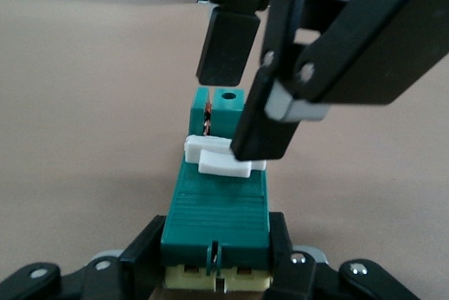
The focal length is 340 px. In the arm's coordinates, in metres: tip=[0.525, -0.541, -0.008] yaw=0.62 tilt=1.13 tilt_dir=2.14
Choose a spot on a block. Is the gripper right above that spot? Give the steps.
Block: at (220, 205)
Going straight down, the gripper lands at: (217, 231)
Offset right in the image: about 0.000 m
Offset up in the image: about -0.012 m (as if seen from straight overhead; perspective puts the point's pixel above the landing spot)
Image right, in the arm's axes = (cos(yaw), sin(yaw)) = (cos(0.62), sin(0.62)) = (0.814, 0.581)
Image up, in the arm's axes = (-sin(yaw), cos(yaw)) = (-0.581, 0.814)
Move = offset right * image right + offset up * image up = 0.000 * (0.814, 0.581) + (-0.012) * (-0.581, 0.814) = (0.007, -0.010) m
Target = tip + move = (0.525, -0.541) + (0.007, -0.010) = (0.532, -0.551) m
Distance to move = sqrt(0.007^2 + (-0.010)^2) = 0.012 m
Lined up (within 0.02 m)? 0.012 < 0.02, so yes
